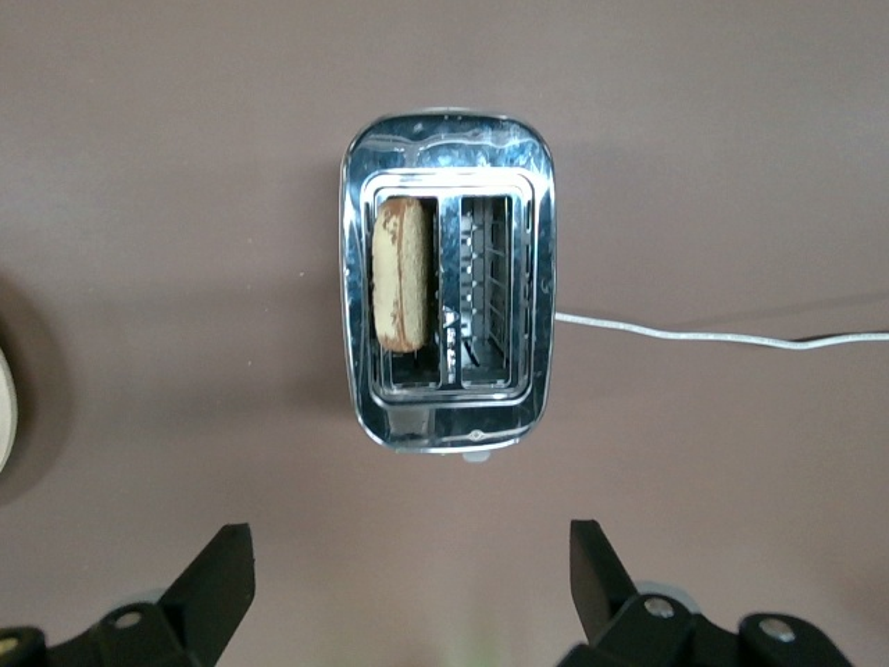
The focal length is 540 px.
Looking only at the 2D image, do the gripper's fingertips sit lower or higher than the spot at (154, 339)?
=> lower
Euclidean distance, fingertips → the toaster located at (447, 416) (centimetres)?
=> 24
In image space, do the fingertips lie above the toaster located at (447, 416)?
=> no
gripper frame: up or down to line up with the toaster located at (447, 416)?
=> down
